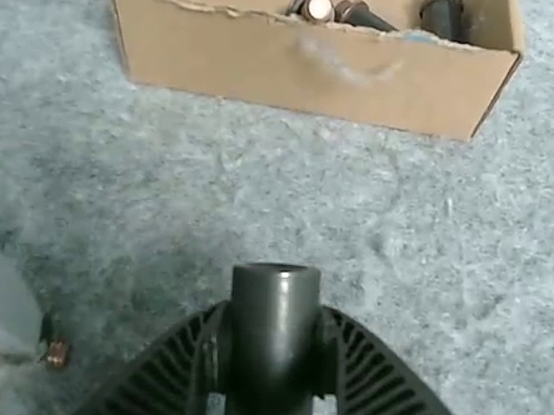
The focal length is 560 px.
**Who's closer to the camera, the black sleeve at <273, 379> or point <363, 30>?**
The black sleeve at <273, 379>, by the look of it.

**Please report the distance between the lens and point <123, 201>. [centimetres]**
Maybe 20.8 centimetres.

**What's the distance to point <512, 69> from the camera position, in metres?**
0.207 metres.

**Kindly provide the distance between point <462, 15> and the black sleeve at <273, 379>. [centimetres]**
Estimated: 21.1 centimetres.

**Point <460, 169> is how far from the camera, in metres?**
Roughly 0.232 metres from the viewpoint.

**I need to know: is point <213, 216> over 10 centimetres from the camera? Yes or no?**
Yes

